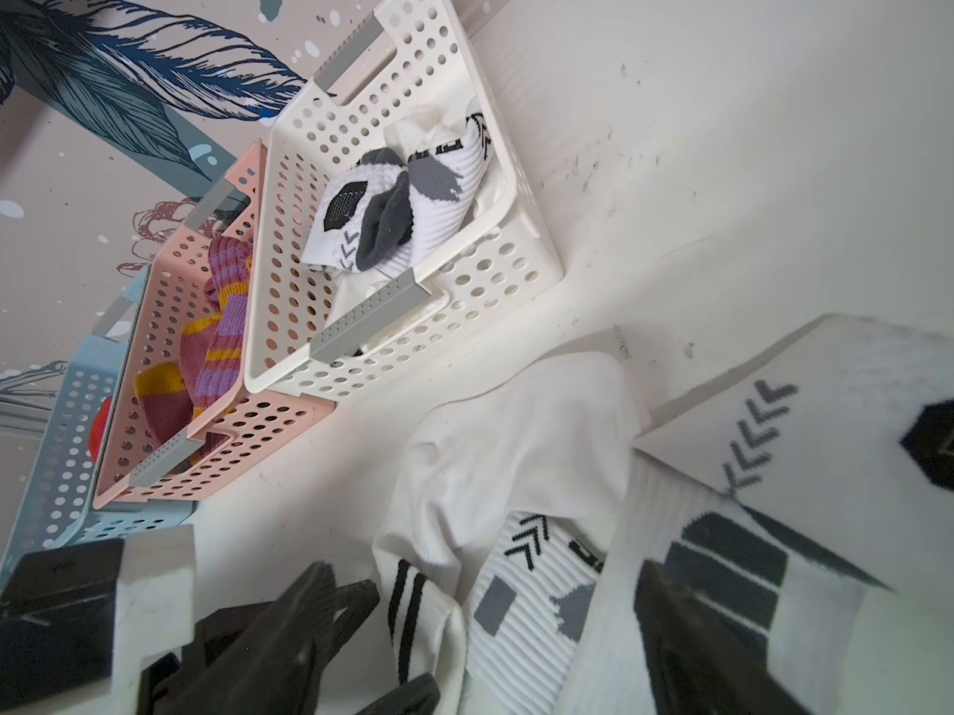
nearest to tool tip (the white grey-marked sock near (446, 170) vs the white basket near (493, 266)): the white basket
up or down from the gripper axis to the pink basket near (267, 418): down
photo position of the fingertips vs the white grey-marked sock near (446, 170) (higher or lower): lower
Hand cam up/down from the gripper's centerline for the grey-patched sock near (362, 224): up
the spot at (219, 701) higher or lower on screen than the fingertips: lower
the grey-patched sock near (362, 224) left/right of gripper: left
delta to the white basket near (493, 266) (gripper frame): 5 millimetres right, 29 millimetres up, 154 millimetres forward
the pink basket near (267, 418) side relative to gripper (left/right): left
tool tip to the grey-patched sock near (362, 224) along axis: 239 millimetres
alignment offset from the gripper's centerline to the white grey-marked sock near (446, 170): 24 millimetres left, 72 millimetres up
